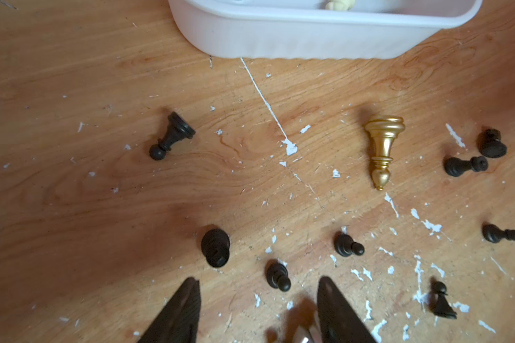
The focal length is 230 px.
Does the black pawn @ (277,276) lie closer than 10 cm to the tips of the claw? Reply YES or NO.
YES

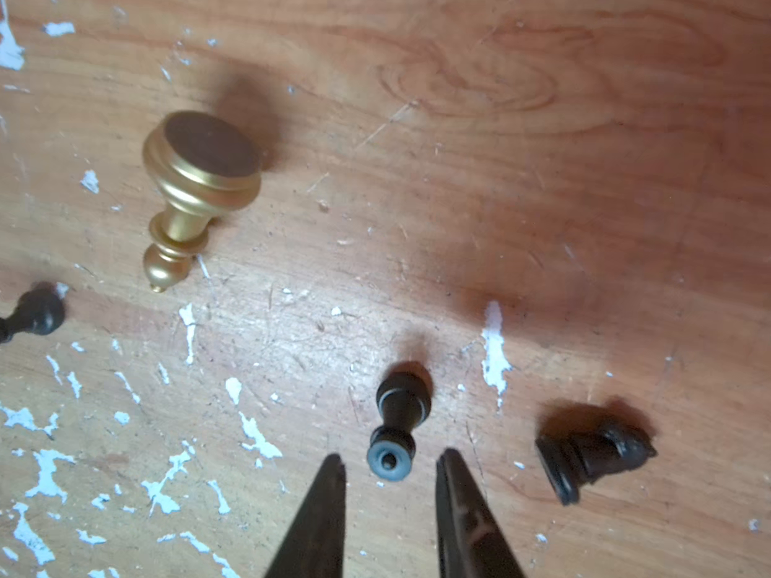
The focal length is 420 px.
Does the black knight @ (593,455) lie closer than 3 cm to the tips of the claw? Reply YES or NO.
NO

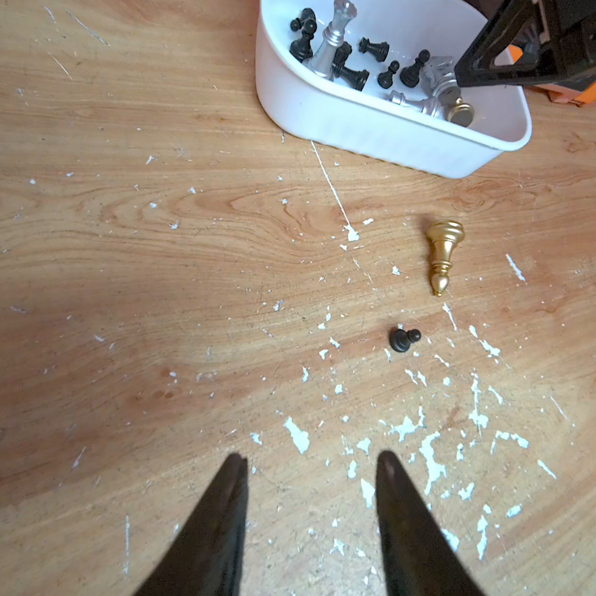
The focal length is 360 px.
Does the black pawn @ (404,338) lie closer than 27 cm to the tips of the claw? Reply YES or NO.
YES

